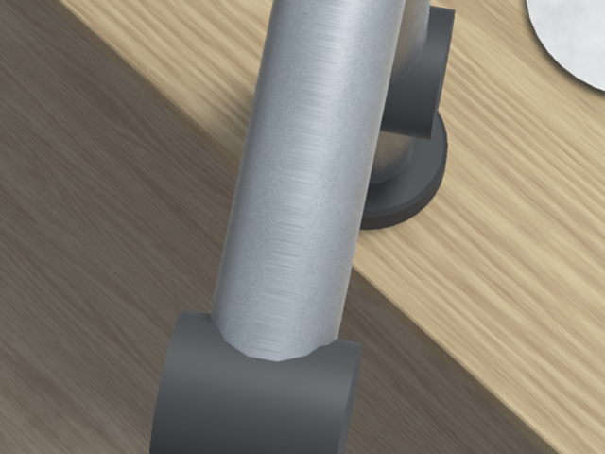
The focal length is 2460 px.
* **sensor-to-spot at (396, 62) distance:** 1.94 metres
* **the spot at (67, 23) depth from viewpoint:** 2.96 metres
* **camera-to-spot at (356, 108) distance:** 1.56 metres
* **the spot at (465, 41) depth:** 2.25 metres
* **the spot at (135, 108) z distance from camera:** 2.91 metres
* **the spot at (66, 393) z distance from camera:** 2.76 metres
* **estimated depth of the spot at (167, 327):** 2.80 metres
